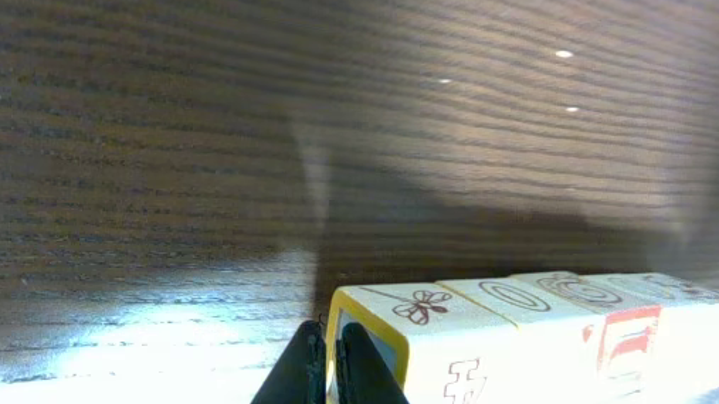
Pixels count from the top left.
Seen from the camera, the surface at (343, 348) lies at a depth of 8 centimetres.
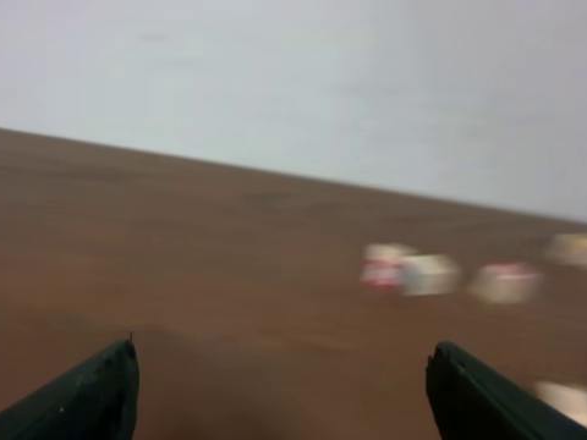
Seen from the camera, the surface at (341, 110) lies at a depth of 56 centimetres.
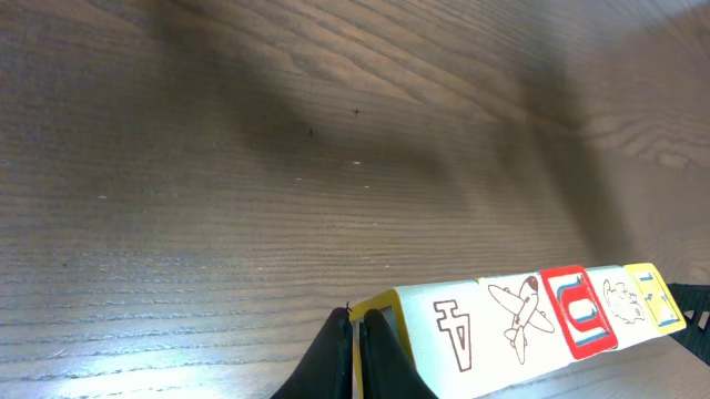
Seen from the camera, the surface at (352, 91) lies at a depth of 25 centimetres.
